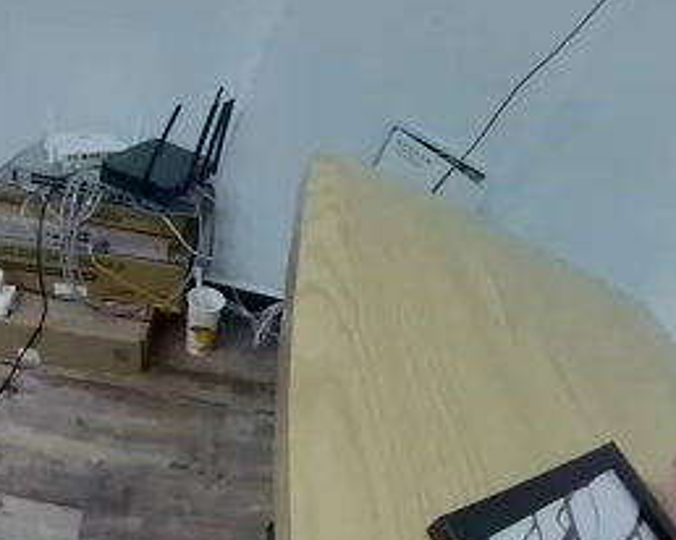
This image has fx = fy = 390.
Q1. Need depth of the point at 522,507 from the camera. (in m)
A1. The depth is 0.140 m.

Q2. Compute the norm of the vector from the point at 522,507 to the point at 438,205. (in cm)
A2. Around 34.7 cm.

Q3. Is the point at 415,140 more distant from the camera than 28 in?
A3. yes

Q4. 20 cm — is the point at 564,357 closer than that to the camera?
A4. no

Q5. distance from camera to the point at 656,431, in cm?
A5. It's 24.0 cm away.

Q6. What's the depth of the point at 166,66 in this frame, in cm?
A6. About 96.1 cm from the camera.

